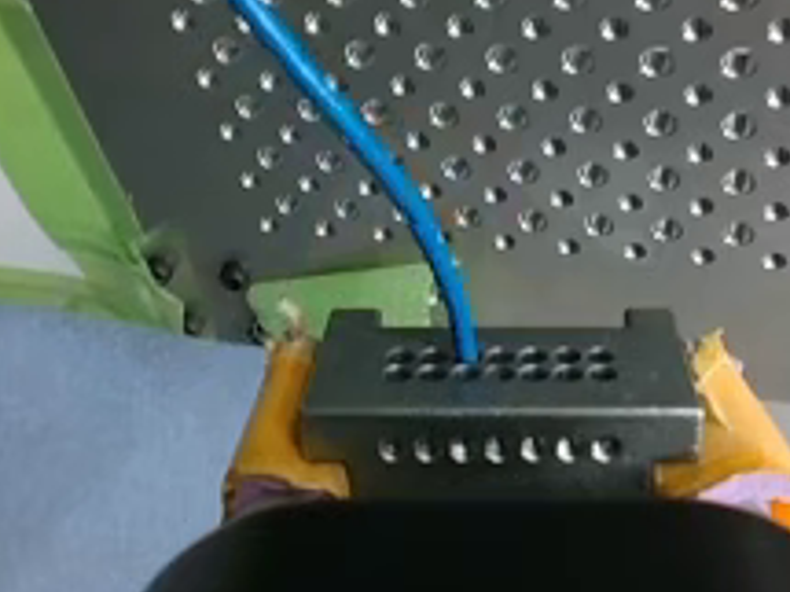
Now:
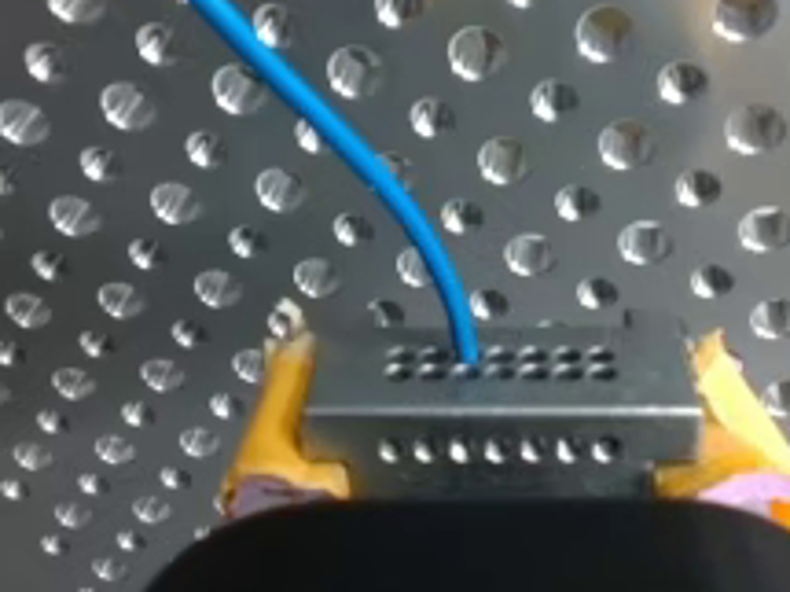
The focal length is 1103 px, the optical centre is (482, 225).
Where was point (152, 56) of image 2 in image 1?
out of view
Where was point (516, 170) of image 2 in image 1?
out of view
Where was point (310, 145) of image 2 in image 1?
out of view
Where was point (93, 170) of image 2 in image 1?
out of view
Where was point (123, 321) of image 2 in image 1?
out of view
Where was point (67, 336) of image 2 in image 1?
out of view
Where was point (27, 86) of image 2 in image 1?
out of view
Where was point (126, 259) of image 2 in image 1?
out of view
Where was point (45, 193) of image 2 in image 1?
out of view
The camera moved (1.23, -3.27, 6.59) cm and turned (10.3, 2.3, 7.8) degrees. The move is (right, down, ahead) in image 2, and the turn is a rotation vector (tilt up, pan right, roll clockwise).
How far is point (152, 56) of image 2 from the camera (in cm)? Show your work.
Match in image 1: out of view, so can't triangulate
Depth ~ 17.8 cm
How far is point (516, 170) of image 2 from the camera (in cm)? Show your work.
Match in image 1: out of view, so can't triangulate
Depth ~ 18.4 cm
